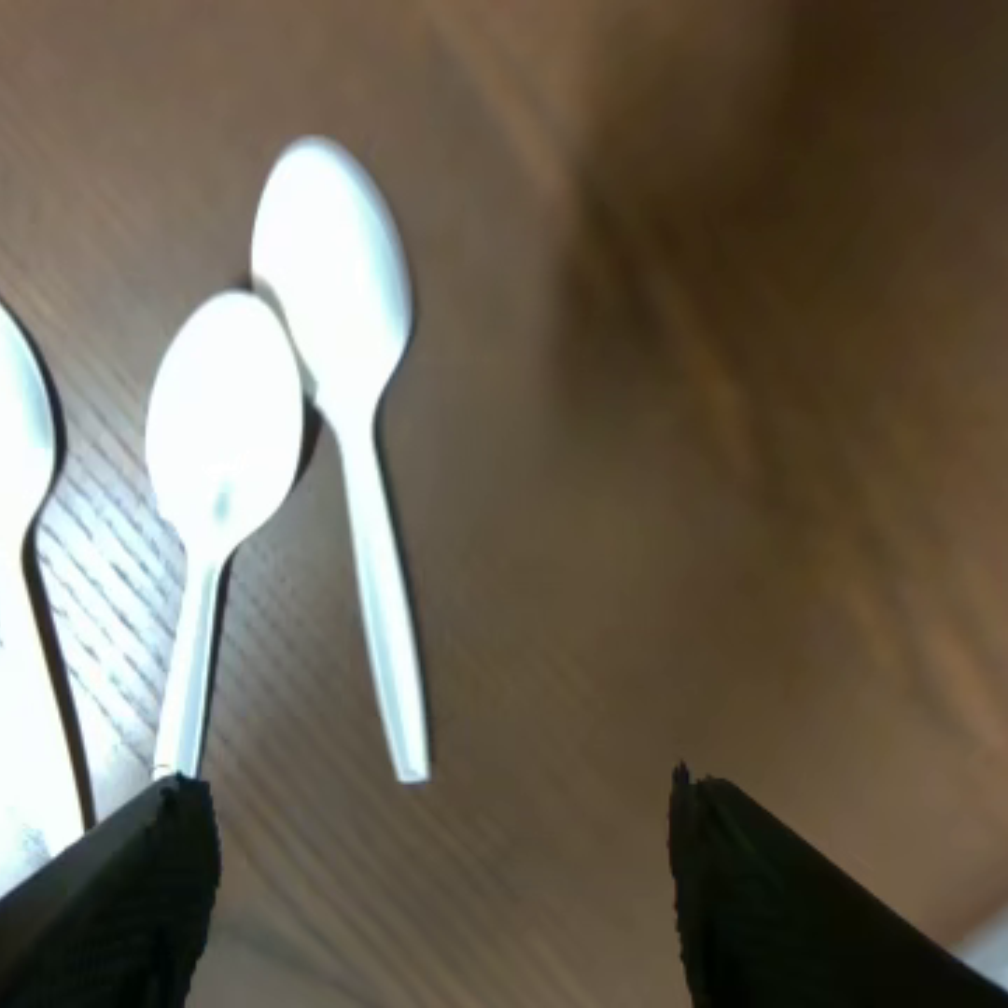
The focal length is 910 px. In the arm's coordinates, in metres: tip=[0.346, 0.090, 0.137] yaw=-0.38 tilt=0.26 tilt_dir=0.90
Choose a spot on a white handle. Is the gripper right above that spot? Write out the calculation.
White handle: pixel (373, 522)
Where the gripper would land: (387, 518)
Error right in the picture ≈ -0.004 m
Error up in the picture ≈ -0.001 m
Picture right, in the arm's axes = (cos(yaw), sin(yaw)) = (cos(-0.38), sin(-0.38)) = (0.929, -0.371)
Picture up, in the arm's axes = (-sin(yaw), cos(yaw)) = (0.371, 0.929)
Move = error right * picture right + error up * picture up = -0.004 * (0.929, -0.371) + (-0.001) * (0.371, 0.929) = (-0.004, 0.001) m
Goal = tip + move = (0.346, 0.090) + (-0.004, 0.001) = (0.342, 0.091) m
Distance to move = sqrt((-0.004)^2 + 0.001^2) = 0.004 m
Lined up (within 0.02 m)? 0.004 < 0.02, so yes
